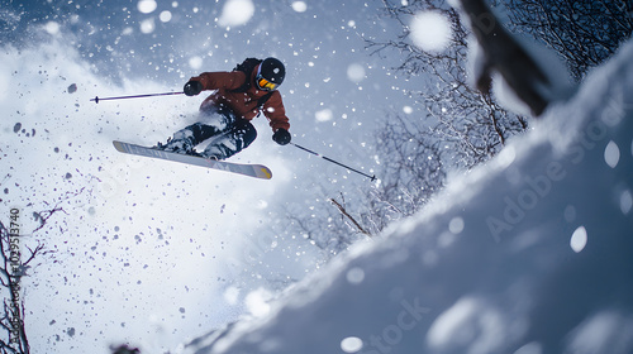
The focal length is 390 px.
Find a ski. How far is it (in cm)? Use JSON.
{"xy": [196, 161], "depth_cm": 392.1}
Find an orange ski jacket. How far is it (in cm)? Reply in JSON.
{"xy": [242, 99], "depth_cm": 391.9}
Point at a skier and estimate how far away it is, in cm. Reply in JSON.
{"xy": [233, 109], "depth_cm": 393.0}
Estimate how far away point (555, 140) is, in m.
1.244
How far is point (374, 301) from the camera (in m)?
1.217
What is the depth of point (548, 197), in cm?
120.2
